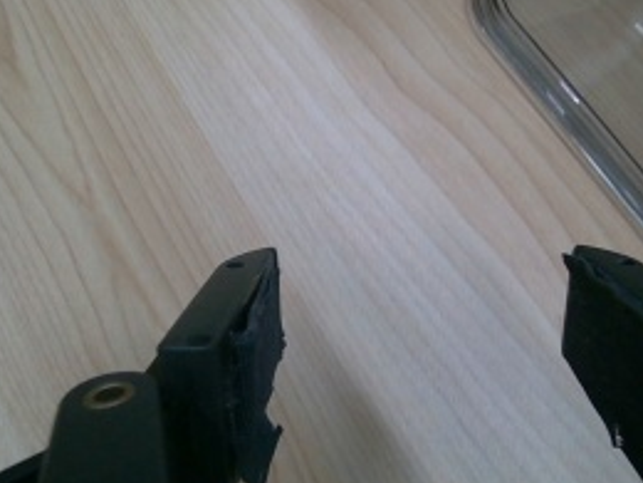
nearer the camera, pixel (515, 134) or pixel (211, 325):
pixel (211, 325)
pixel (8, 243) depth (metres):
0.149
pixel (302, 352) camera depth (metres):
0.149
pixel (90, 1) distance from viewpoint (metres):
0.184
